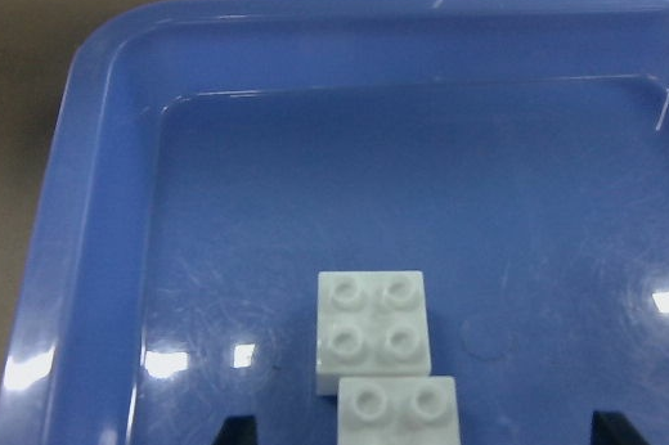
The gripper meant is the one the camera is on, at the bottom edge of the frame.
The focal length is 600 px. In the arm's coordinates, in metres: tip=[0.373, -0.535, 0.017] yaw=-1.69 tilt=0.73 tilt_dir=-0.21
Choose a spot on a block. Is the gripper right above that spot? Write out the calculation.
Block: at (398, 428)
Going straight down, the gripper lands at: (422, 436)
Error right in the image ~ -0.007 m
Error up in the image ~ 0.001 m
Image right, in the arm's axes = (cos(yaw), sin(yaw)) = (cos(-1.69), sin(-1.69)) = (-0.119, -0.993)
Image up, in the arm's axes = (-sin(yaw), cos(yaw)) = (0.993, -0.119)
Move = error right * image right + error up * image up = -0.007 * (-0.119, -0.993) + 0.001 * (0.993, -0.119) = (0.002, 0.007) m
Target = tip + move = (0.373, -0.535) + (0.002, 0.007) = (0.375, -0.528) m
Length of the move = sqrt(0.002**2 + 0.007**2) = 0.007 m
Lined up (within 0.02 m)? 0.007 < 0.02, so yes
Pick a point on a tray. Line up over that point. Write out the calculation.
Tray: at (564, 153)
Going straight down, the gripper lands at: (422, 436)
Error right in the image ~ 0.065 m
Error up in the image ~ 0.115 m
Image right, in the arm's axes = (cos(yaw), sin(yaw)) = (cos(-1.69), sin(-1.69)) = (-0.119, -0.993)
Image up, in the arm's axes = (-sin(yaw), cos(yaw)) = (0.993, -0.119)
Move = error right * image right + error up * image up = 0.065 * (-0.119, -0.993) + 0.115 * (0.993, -0.119) = (0.106, -0.078) m
Target = tip + move = (0.373, -0.535) + (0.106, -0.078) = (0.479, -0.613) m
Length of the move = sqrt(0.106**2 + (-0.078)**2) = 0.132 m
Lined up to begin with (within 0.02 m)? 0.132 >= 0.02, so no
